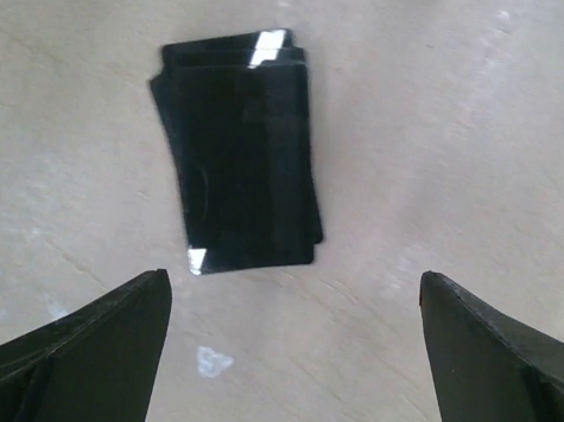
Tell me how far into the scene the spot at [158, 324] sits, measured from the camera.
It's 13.8 centimeters away.
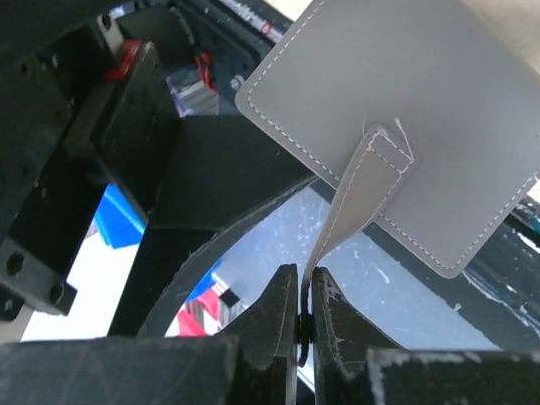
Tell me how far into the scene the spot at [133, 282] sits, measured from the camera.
It's 15.2 centimeters away.
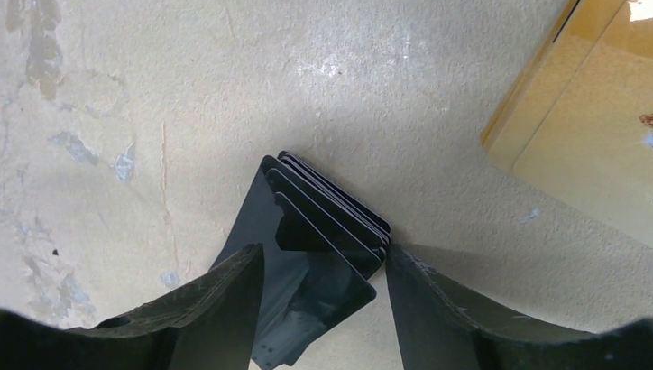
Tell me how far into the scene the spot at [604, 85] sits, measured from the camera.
It's 9.3 centimeters away.
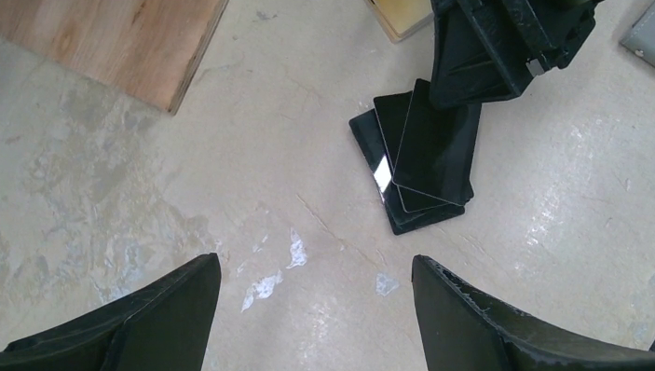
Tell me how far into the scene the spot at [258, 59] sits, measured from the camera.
It's 32.6 centimeters away.
